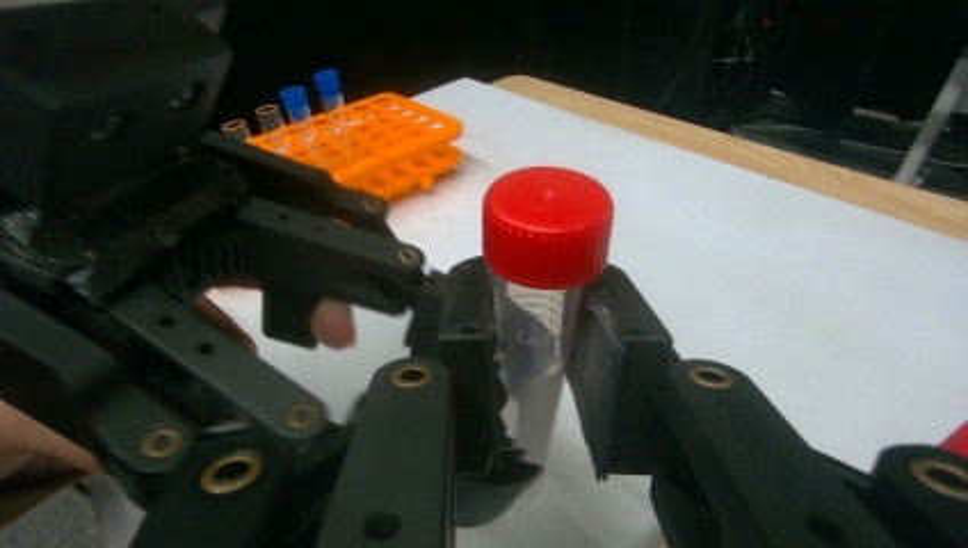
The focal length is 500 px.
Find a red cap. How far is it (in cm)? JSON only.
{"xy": [549, 208], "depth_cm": 7.2}
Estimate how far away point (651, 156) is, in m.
0.461
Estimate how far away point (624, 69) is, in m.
1.521
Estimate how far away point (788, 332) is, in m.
0.289
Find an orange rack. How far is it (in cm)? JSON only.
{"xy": [377, 142], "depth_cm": 41.6}
